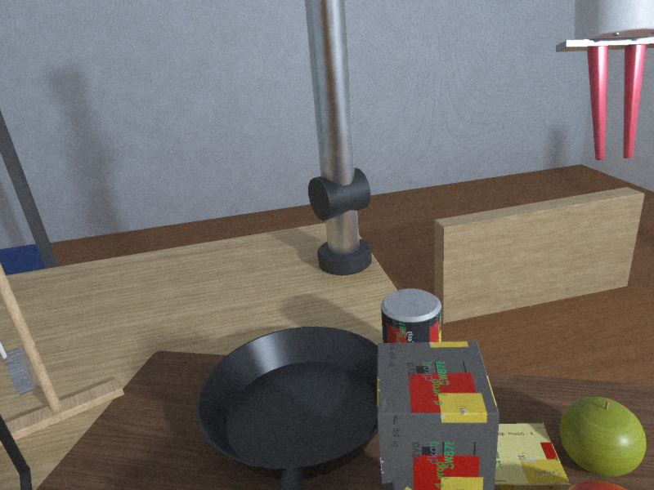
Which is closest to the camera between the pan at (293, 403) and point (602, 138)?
Point (602, 138) is nearer.
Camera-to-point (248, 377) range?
It's about 0.645 m away.
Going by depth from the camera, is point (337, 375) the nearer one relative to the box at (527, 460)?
no
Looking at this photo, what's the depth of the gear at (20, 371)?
Around 0.425 m.
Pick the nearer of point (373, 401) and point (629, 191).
The closer one is point (373, 401).
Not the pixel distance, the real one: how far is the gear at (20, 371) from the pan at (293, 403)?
approx 0.303 m
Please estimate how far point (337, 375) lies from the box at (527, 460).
0.255 m or so.
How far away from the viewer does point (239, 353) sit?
It's roughly 0.647 m from the lens.
